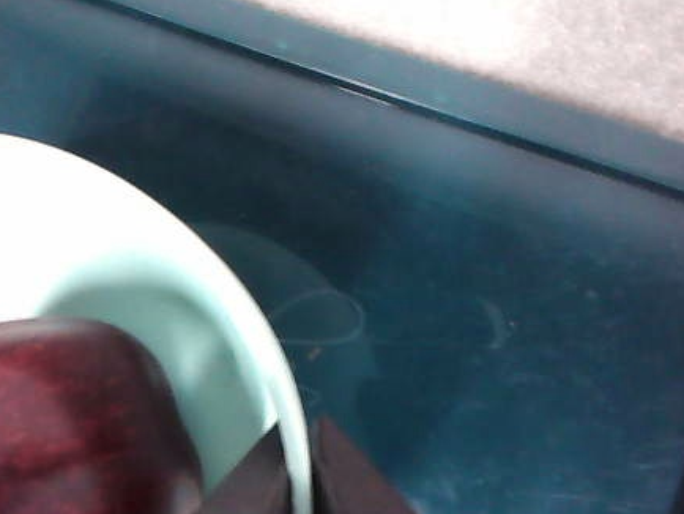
The nearer to the camera, of the point at (16, 216) and the point at (325, 85), is the point at (16, 216).
The scene depth at the point at (292, 19) is 172 mm.
The direct distance between the point at (16, 216) and the point at (478, 193) works out to 98 mm.
From the viewpoint of this photo, the point at (478, 193) is 164 mm away.
The point at (128, 96) is at a depth of 176 mm.
Seen from the camera, the point at (569, 421) lies at a depth of 158 mm.
